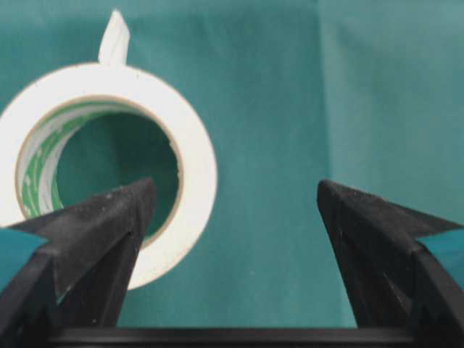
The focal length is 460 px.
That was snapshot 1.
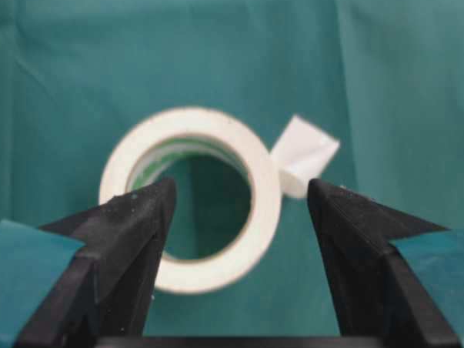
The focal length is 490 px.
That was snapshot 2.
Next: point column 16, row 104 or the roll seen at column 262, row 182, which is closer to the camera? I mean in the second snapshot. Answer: the roll seen at column 262, row 182
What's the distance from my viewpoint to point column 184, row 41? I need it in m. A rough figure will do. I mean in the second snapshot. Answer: 0.39 m
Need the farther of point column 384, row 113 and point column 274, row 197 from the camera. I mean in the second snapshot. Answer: point column 384, row 113
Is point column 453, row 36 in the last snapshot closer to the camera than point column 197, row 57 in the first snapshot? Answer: nope
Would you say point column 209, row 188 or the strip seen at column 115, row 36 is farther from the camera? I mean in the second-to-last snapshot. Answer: the strip seen at column 115, row 36
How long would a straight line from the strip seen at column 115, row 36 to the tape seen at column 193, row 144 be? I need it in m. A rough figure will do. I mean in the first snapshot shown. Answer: 0.11 m
